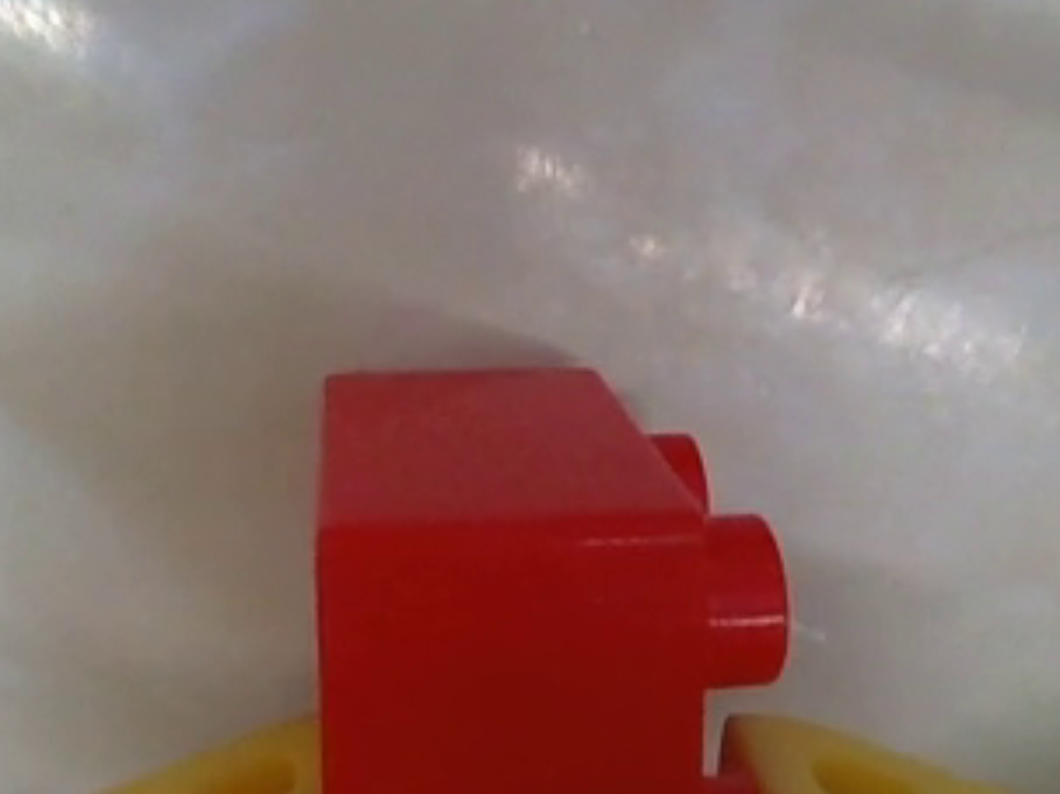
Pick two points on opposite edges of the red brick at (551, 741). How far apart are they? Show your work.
Real size: about 1.9 cm
Edges: (323, 741), (704, 741)
Size in the image = 704 - 323 = 381 px
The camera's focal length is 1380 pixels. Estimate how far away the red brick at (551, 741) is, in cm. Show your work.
Distance = focal length * real size / size in the image = 1380 * 1.9 / 381 = 6.9 cm
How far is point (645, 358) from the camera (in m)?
0.101
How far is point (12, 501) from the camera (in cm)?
9.5
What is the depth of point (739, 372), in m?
0.102
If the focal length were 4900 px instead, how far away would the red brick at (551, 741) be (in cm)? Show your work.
Distance = focal length * real size / size in the image = 4900 * 1.9 / 381 = 24.4 cm
